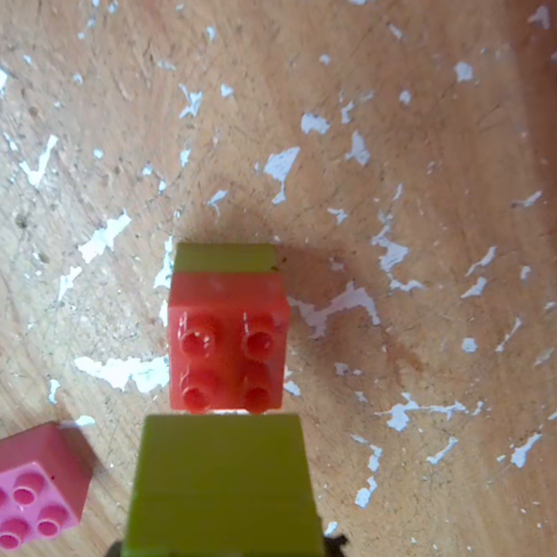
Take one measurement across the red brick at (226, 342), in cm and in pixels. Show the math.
Real size ≈ 3.0 cm
Edge pixels: (169, 342), (285, 342)
Apparent size = 285 - 169 = 116 px
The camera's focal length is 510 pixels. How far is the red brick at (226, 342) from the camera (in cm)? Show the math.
Distance = focal length · real size / apparent size = 510 · 3.0 / 116 = 13.2 cm
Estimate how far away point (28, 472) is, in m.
0.177
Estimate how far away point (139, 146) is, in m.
0.151
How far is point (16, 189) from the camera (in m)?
0.155
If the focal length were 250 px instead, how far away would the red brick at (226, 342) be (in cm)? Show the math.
Distance = focal length · real size / apparent size = 250 · 3.0 / 116 = 6.5 cm
